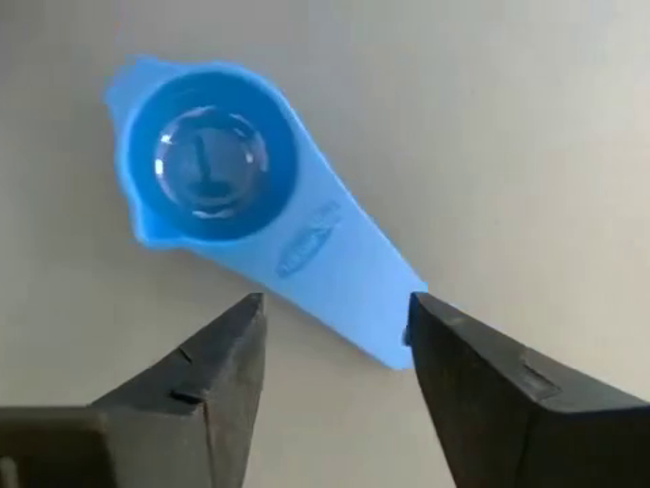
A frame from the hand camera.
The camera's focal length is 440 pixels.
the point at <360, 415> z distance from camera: 0.176 metres
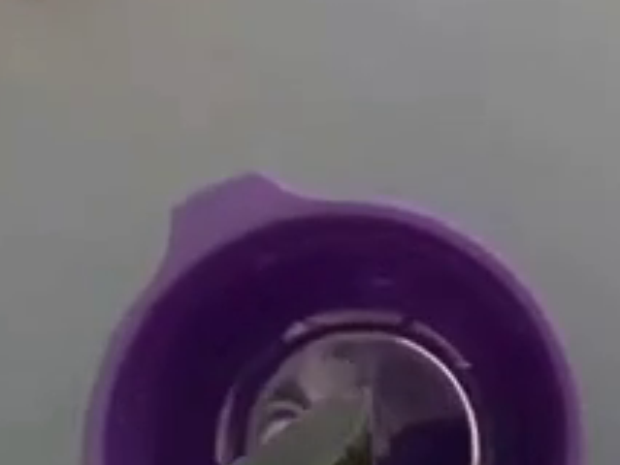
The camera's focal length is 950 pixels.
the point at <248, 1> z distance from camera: 0.223 metres
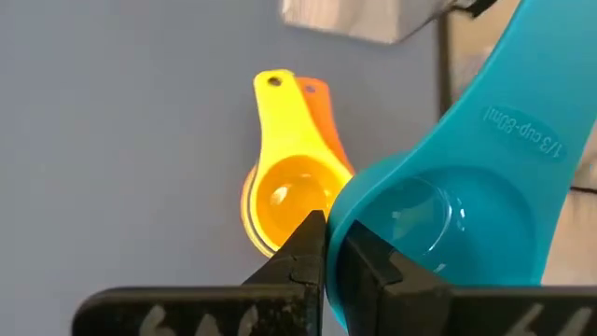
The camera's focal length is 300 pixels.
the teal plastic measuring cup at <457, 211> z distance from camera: 0.102 metres
